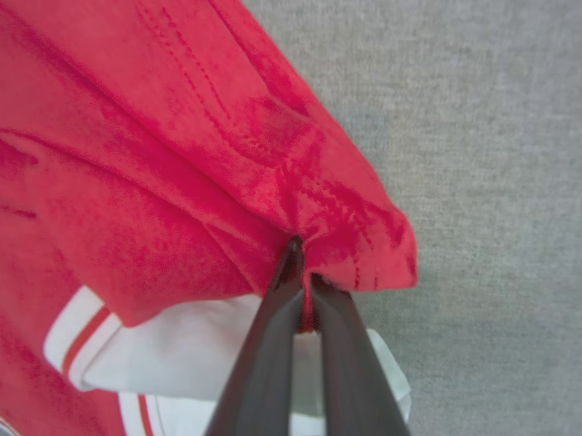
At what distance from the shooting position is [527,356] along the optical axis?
0.11 metres

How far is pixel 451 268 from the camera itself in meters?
0.10

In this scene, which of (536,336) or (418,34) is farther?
(536,336)

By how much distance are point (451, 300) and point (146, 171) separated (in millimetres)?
110

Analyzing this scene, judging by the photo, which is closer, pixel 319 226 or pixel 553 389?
pixel 319 226

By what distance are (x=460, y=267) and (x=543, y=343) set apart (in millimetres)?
46

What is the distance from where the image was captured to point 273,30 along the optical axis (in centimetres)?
8.5

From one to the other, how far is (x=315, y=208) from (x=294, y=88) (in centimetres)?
3.5

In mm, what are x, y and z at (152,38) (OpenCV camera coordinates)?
(-38, -50, 81)

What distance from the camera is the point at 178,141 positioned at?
8.7 cm

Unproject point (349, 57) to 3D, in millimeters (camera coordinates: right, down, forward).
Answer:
(17, -47, 85)

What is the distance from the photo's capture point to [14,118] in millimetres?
89

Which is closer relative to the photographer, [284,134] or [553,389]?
[284,134]

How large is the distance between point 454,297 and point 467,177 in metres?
0.04

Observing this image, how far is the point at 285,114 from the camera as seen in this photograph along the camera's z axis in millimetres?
85

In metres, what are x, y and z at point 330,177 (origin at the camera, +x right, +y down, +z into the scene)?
(0.011, -0.012, 0.085)

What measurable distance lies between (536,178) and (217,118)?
0.10 metres

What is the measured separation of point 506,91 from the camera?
0.08m

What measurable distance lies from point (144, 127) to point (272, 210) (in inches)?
1.81

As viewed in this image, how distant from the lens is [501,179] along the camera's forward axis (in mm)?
90

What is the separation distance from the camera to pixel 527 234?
94 millimetres
